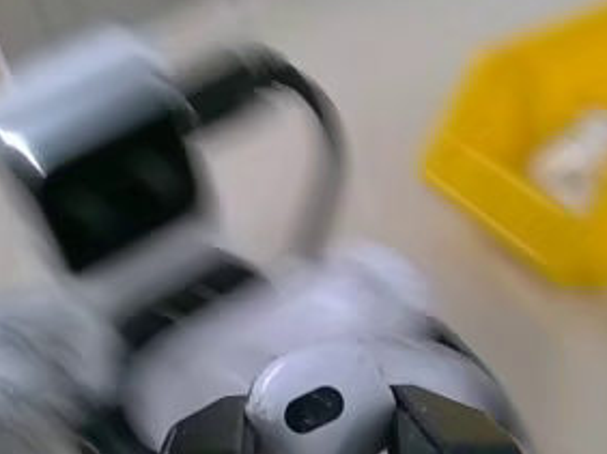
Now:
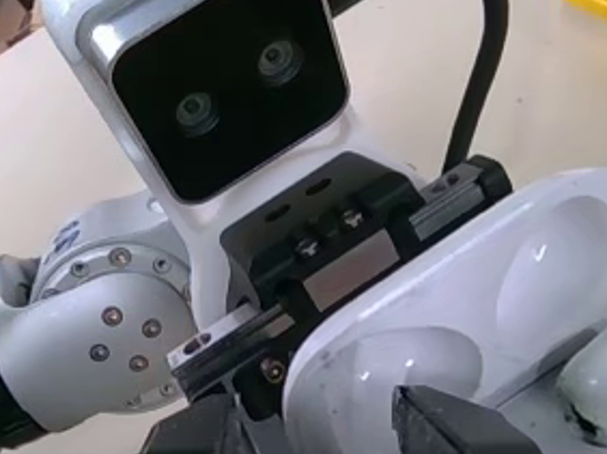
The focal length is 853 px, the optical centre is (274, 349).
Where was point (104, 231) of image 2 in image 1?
[3, 317]
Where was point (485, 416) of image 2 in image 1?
on the gripper
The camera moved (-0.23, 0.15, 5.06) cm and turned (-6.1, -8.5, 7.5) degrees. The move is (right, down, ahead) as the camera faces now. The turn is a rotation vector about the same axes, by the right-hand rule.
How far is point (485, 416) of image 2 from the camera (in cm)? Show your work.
Match in image 1: it moves with the camera, so can't triangulate
Estimated depth ≈ 8.6 cm
